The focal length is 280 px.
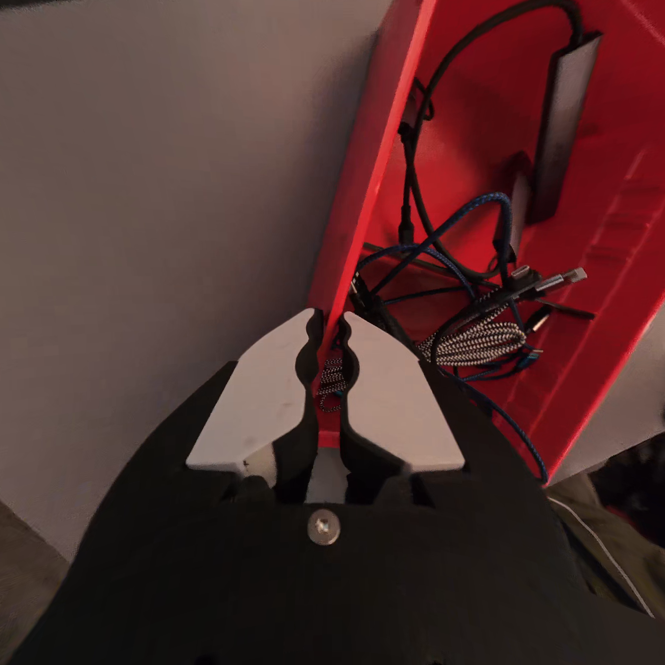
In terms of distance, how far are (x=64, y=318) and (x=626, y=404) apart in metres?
0.65

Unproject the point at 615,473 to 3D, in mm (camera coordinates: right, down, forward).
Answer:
(1828, 908, 1799)

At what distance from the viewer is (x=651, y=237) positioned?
0.18 m

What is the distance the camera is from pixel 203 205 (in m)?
0.18

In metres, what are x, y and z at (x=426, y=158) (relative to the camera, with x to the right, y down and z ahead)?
(0.069, -0.127, 0.203)

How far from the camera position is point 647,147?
0.607 feet

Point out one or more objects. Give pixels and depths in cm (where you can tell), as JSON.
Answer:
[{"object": "table", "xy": [162, 180], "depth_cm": 17.2}, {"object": "grey hub", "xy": [561, 126], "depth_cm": 16.7}, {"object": "red bin", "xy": [363, 173]}, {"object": "tangled cables", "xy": [475, 324]}]

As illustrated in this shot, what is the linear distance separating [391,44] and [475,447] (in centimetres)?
17.0

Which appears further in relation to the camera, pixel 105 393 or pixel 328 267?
pixel 105 393

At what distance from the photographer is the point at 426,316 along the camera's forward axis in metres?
0.24

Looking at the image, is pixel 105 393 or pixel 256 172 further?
pixel 105 393

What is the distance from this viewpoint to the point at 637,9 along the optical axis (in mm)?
128

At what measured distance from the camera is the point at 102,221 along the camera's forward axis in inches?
6.76

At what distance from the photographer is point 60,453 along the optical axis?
0.699 ft

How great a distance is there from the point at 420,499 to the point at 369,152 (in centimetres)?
13.2

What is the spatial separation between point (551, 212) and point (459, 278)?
10.8 cm

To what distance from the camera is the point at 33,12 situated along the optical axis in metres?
0.14

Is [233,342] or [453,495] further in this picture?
[233,342]
